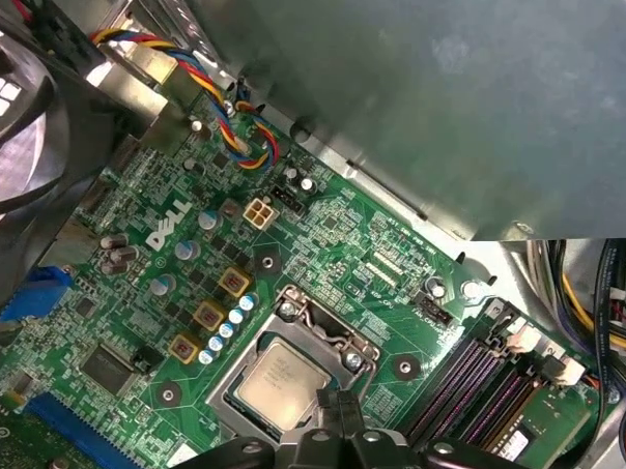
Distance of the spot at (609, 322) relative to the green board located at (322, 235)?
roughly 12.4cm
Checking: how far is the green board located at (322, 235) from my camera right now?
roughly 18.1cm
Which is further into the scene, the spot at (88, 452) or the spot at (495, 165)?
the spot at (88, 452)
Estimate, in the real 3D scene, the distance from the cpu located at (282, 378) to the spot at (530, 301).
roughly 11.6cm
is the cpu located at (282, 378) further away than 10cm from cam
yes
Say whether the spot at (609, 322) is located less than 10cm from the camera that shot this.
no
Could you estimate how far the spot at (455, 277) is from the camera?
roughly 17.7cm
